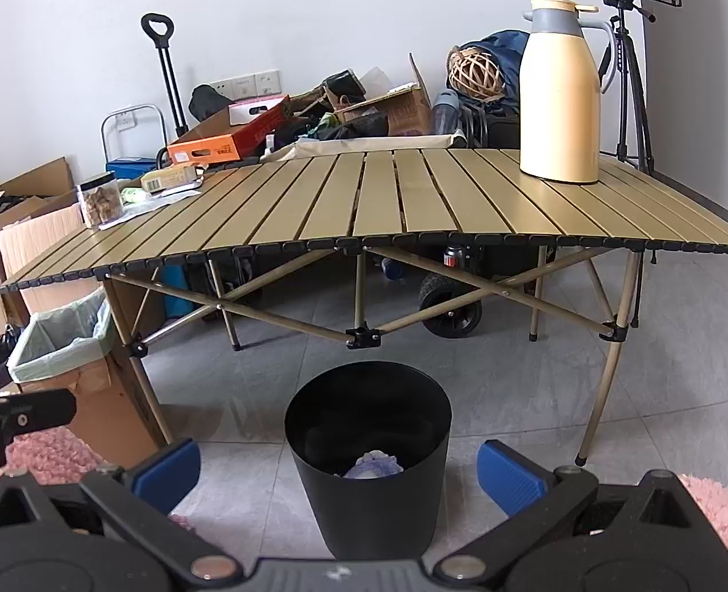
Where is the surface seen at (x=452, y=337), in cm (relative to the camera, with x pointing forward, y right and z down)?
(113.3, 24.1, 11.0)

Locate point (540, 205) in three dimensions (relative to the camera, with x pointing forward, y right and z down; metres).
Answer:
(0.530, 0.237, -0.125)

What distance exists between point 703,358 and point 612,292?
0.418 m

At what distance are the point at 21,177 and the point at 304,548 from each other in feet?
6.517

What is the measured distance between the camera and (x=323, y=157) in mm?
929

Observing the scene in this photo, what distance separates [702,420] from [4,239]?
6.590ft

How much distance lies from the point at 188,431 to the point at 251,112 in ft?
3.235

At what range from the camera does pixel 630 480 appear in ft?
2.170

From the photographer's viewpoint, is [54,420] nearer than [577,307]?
Yes

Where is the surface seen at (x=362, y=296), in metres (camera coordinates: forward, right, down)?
(0.681, -0.002, 0.000)

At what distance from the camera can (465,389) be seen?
3.131ft

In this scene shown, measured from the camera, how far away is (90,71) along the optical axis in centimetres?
129.9

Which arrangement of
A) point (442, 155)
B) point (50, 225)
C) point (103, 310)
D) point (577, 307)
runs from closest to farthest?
point (103, 310), point (442, 155), point (50, 225), point (577, 307)

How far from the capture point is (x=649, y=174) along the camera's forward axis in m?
1.210

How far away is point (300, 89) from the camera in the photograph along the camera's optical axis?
1391 mm

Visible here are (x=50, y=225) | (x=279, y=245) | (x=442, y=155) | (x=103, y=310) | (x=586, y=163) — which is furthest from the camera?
(x=50, y=225)

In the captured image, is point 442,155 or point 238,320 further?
point 238,320

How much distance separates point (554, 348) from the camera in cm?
105.9

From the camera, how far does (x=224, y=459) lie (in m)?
0.821

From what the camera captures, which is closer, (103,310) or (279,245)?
(279,245)

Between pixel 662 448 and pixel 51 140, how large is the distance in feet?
7.807

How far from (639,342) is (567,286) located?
0.360 meters

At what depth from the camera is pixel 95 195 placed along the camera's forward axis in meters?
0.688
